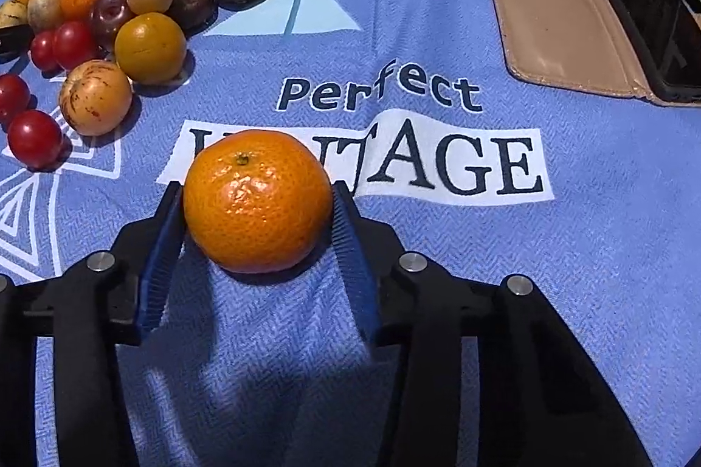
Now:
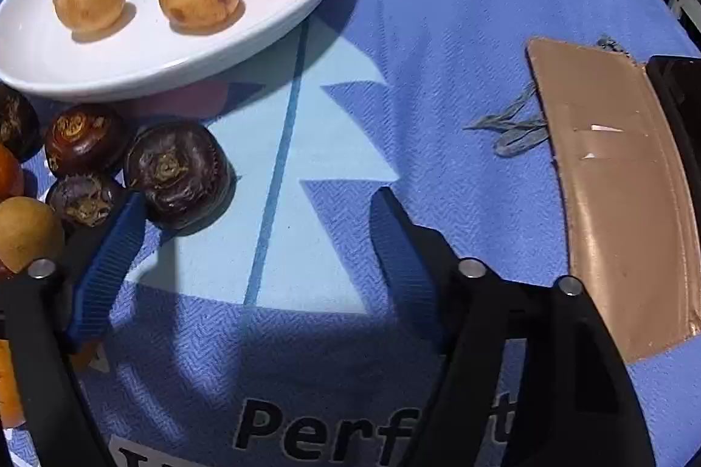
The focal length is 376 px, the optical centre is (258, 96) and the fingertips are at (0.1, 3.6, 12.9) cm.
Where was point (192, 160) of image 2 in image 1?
out of view
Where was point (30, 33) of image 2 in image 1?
out of view
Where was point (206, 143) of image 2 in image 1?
out of view
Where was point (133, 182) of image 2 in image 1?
out of view
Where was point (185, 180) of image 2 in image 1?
out of view
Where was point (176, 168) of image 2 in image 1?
out of view
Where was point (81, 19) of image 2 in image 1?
out of view
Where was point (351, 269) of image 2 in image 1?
[350, 13]
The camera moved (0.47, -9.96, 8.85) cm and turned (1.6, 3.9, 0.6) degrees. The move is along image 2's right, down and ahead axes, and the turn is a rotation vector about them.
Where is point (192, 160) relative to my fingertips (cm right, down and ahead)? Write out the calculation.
Same point in image 1: out of view, so can't triangulate
Depth ~ 13.4 cm
Right of the camera = (x - centre x) * depth / focal length = (192 - 258) * 13.4 / 376 = -2.4 cm
Down from the camera = (y - centre y) * depth / focal length = (160 - 96) * 13.4 / 376 = 2.3 cm
From the fingertips = (right, down, depth) - fingertips = (-2.4, 2.3, 13.4) - (0.1, 3.6, 12.9) = (-2.5, -1.3, 0.5) cm
Would closing now pinch that exact spot? maybe
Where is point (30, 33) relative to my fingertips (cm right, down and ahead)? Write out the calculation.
Same point in image 1: out of view, so can't triangulate
Depth ~ 22.9 cm
Right of the camera ~ -16.3 cm
Down from the camera ~ -4.5 cm
From the fingertips = (right, down, depth) - fingertips = (-16.3, -4.5, 22.9) - (0.1, 3.6, 12.9) = (-16.4, -8.1, 10.0) cm
Would closing now pinch that exact spot? no
